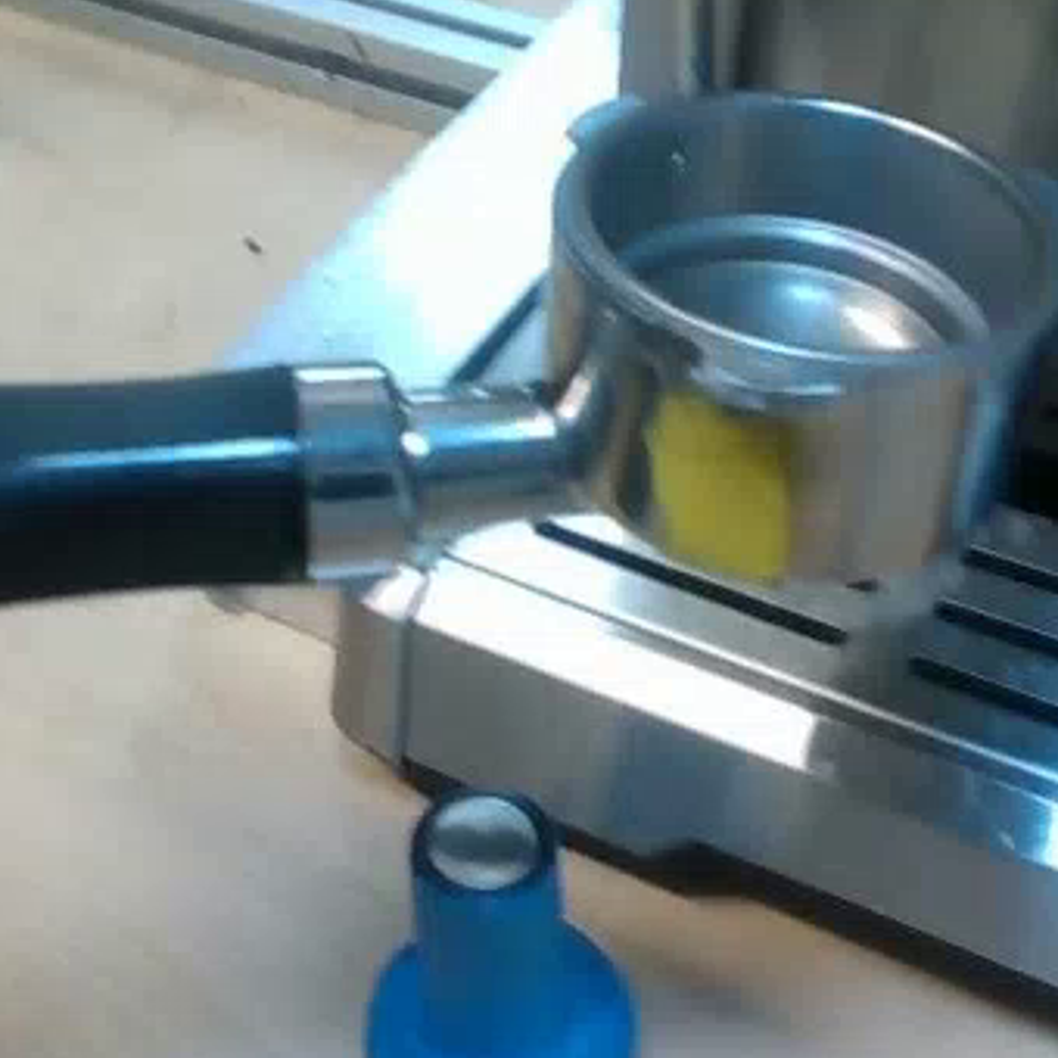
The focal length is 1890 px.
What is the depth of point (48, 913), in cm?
38.7
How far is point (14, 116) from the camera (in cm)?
58.9
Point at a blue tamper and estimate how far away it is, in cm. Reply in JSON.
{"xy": [499, 1043], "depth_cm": 33.5}
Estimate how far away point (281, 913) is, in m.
0.38
